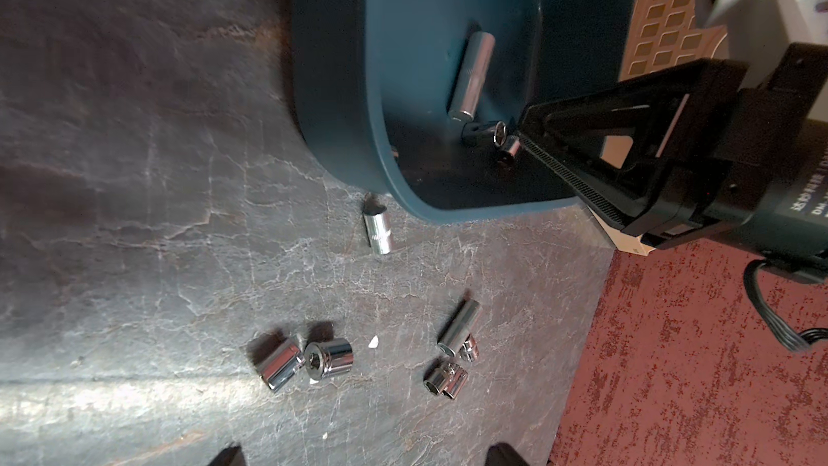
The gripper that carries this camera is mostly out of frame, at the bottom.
How far ahead of the fingertips is the short socket at <279, 366>, measured along the gripper's pointing direction?
Approx. 0.067 m.

Move the end effector until it points at the long silver socket at <472, 72> — how far in each direction, sideways and vertical?
0.067 m to the right and 0.094 m up in the tool frame.

left or right to line up w/ the short socket at <279, 366>?
Hmm, left.

